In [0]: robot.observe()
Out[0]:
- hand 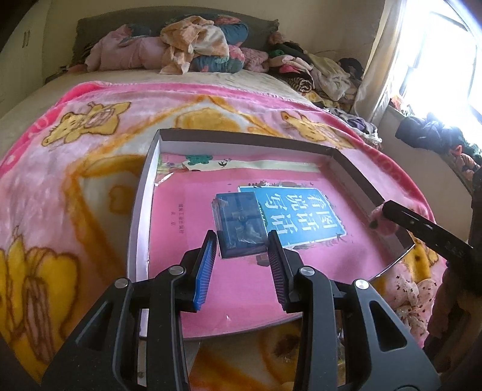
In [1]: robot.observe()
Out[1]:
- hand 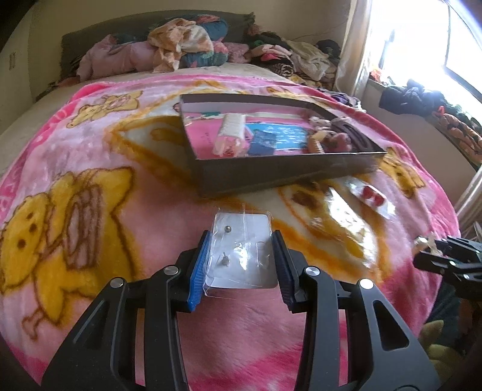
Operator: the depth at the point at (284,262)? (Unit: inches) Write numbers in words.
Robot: three inches
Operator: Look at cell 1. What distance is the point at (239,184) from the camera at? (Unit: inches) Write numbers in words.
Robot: six inches
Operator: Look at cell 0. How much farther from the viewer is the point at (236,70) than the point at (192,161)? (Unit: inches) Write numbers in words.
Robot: twenty-nine inches
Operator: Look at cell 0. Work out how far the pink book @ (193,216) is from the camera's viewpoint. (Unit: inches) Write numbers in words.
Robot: seven inches
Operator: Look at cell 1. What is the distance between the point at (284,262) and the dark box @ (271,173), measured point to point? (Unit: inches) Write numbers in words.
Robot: four inches
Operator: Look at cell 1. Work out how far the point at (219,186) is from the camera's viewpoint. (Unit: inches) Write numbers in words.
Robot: six inches
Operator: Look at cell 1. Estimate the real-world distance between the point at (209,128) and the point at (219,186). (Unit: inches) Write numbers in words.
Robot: six inches
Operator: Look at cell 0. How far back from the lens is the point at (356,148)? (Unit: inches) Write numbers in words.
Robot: eighteen inches
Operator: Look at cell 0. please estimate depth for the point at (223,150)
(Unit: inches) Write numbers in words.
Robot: ten inches
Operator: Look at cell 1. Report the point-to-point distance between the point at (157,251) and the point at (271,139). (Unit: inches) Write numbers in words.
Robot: seven inches
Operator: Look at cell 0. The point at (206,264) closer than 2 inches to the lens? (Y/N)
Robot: N
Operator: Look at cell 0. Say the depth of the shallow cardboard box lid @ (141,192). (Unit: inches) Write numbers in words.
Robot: five inches
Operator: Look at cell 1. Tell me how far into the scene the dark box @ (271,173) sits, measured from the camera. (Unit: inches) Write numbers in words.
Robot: seven inches
